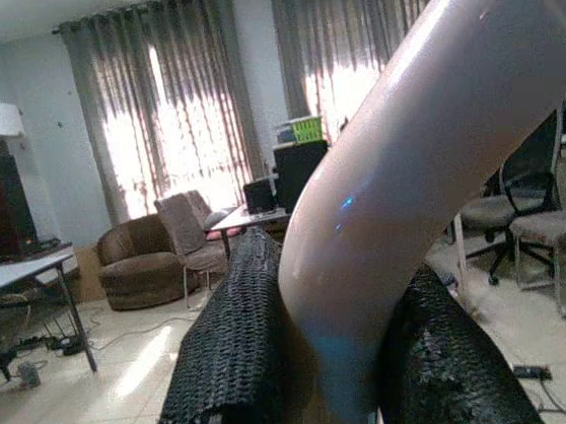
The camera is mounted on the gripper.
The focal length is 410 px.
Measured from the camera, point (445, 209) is 62 mm away.
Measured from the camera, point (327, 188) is 64 mm away.
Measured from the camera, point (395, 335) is 64 mm away.
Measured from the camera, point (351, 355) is 66 mm away.
